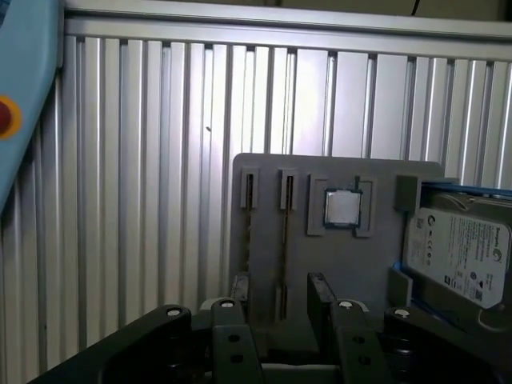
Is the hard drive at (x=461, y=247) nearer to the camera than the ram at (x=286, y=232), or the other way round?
The hard drive

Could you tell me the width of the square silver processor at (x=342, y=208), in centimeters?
3.3 cm

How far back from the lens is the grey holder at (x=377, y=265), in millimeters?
314 mm

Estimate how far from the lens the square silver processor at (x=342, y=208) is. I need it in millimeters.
297 mm

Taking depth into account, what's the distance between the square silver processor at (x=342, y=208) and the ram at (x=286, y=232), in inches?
2.3 in

